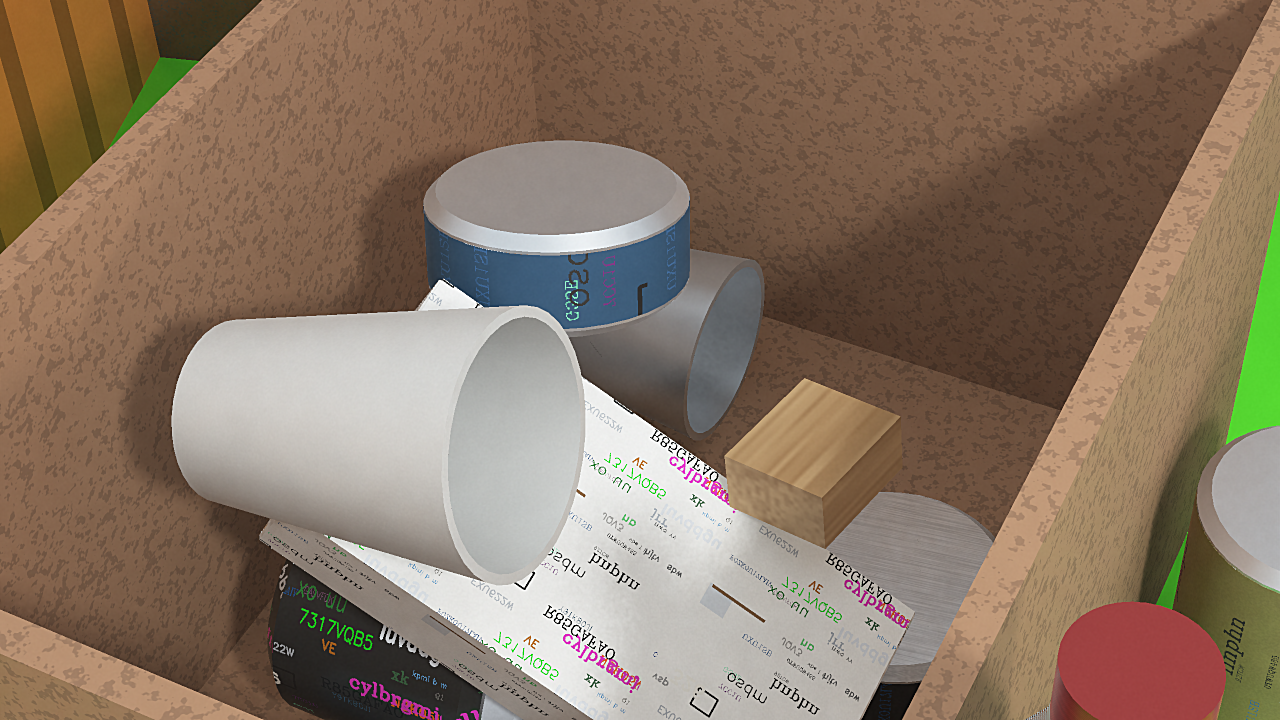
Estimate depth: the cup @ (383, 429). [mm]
approx. 588 mm
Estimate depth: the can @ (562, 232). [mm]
approx. 693 mm
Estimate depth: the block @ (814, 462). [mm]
approx. 688 mm
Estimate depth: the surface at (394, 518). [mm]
approx. 594 mm
